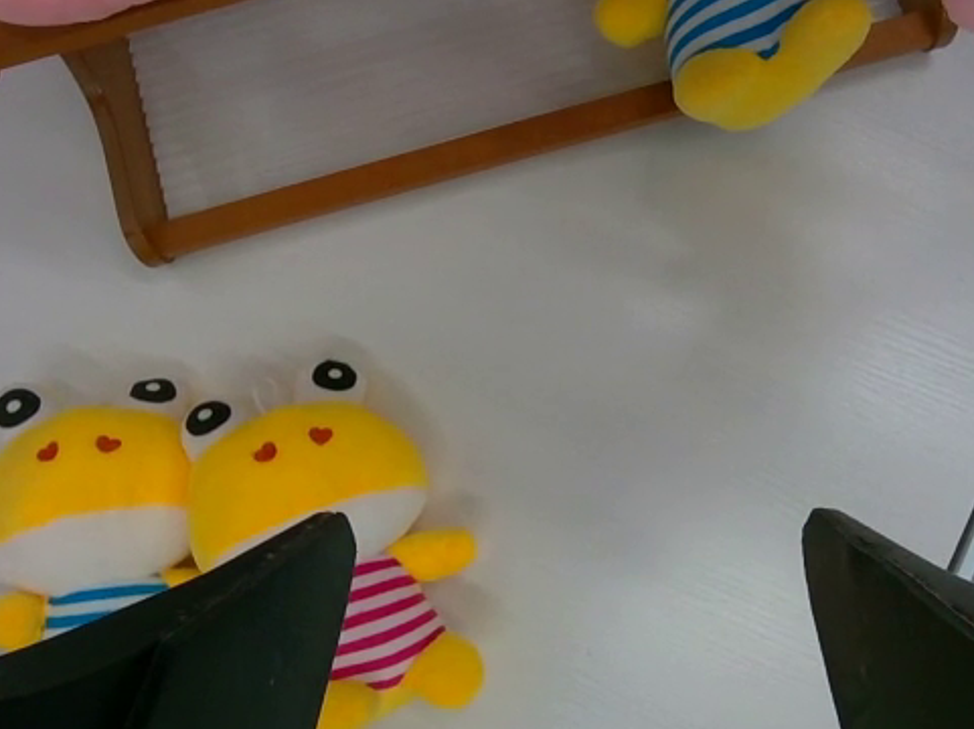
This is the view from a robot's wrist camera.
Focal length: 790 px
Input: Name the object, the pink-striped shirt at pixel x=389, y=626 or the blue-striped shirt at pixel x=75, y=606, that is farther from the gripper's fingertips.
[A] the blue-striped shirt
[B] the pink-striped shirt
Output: [A] the blue-striped shirt
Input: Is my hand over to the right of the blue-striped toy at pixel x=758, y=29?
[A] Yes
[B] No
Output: [B] No
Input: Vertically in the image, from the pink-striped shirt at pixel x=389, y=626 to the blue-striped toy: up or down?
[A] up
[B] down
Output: [A] up
